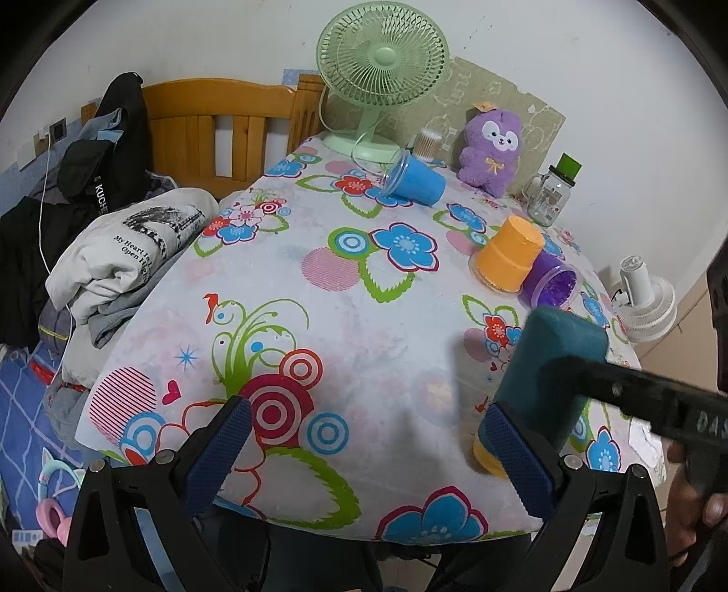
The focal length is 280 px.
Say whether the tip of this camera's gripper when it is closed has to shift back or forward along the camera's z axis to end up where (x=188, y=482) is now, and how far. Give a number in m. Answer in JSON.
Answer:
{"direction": "back", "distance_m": 0.074}

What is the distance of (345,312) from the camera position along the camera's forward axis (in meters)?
0.234

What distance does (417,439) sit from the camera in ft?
0.586

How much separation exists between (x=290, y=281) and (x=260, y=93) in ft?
1.910

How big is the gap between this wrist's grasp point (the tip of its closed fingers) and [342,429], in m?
0.058

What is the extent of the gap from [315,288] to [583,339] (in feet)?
0.681

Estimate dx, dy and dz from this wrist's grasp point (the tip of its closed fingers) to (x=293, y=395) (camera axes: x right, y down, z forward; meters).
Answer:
(-0.048, 0.018, 0.047)

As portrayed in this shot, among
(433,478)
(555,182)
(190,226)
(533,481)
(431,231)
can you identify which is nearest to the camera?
(533,481)

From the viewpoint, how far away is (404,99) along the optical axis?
380mm

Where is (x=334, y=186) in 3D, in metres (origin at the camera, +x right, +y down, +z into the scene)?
(-0.047, -0.190, 0.375)

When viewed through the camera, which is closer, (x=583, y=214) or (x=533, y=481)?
(x=533, y=481)

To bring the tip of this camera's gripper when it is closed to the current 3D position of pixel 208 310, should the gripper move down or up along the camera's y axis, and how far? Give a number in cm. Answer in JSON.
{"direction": "up", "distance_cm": 4.0}

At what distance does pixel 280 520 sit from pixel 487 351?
0.220 meters

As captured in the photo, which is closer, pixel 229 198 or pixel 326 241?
pixel 326 241

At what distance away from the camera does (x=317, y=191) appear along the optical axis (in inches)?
13.99

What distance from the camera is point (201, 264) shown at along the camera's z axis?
22.5 centimetres

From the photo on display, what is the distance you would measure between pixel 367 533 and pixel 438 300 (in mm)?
217

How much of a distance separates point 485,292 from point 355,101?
390 millimetres

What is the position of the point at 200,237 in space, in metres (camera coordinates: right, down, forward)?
(-0.172, -0.083, 0.246)

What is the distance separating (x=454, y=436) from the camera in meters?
0.185

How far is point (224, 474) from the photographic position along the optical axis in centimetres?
7.7

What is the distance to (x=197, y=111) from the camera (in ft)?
1.608

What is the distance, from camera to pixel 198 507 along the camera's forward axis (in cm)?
5.7

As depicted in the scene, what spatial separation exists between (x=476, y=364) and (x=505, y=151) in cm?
51.6

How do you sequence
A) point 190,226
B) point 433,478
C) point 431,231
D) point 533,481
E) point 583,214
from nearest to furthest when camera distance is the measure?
1. point 533,481
2. point 433,478
3. point 431,231
4. point 190,226
5. point 583,214

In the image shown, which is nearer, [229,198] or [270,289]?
[270,289]

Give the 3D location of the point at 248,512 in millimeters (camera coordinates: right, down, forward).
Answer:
(-69, 114, 123)
